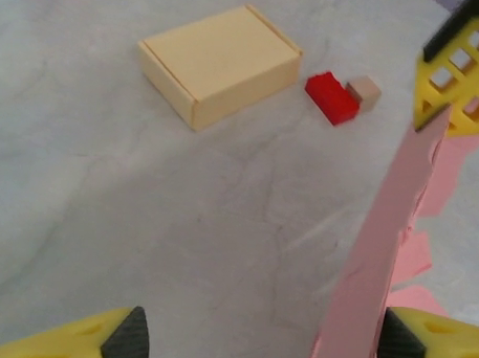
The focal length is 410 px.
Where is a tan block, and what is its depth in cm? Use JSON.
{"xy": [364, 92], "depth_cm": 46.6}
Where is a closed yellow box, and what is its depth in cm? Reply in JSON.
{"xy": [220, 63], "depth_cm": 43.6}
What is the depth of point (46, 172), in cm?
37.8
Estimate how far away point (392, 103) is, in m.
0.509
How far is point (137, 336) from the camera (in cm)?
8.6
